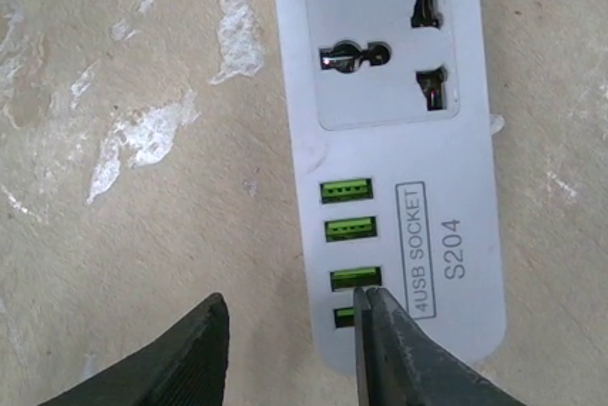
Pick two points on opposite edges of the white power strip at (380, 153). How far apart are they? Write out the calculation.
Actual size ≈ 4.7 cm
Edges: (294, 161), (489, 145)
Size in the image = √((489 - 294)² + (161 - 145)²) = 196 px
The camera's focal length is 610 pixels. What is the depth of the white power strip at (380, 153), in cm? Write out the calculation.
Depth = focal length · actual size / size in the image = 610 · 4.7 / 196 = 14.6 cm
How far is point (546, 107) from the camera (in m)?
0.178
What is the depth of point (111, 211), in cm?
17.7
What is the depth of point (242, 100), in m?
0.175
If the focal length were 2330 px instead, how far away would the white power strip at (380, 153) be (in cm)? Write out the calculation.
Depth = focal length · actual size / size in the image = 2330 · 4.7 / 196 = 55.9 cm
